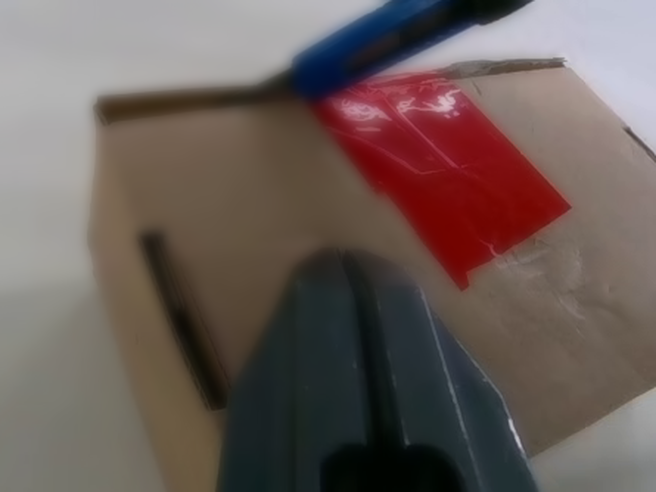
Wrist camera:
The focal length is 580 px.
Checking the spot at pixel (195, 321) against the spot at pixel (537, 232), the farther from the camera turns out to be the spot at pixel (537, 232).
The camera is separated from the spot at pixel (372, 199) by 123 millimeters.
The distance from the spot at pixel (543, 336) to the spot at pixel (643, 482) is 79 millimeters.
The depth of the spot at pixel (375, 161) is 129 millimeters.
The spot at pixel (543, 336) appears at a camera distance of 117 millimeters.
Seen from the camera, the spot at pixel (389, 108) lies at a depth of 141 millimeters.
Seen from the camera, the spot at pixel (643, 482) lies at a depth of 163 millimeters.
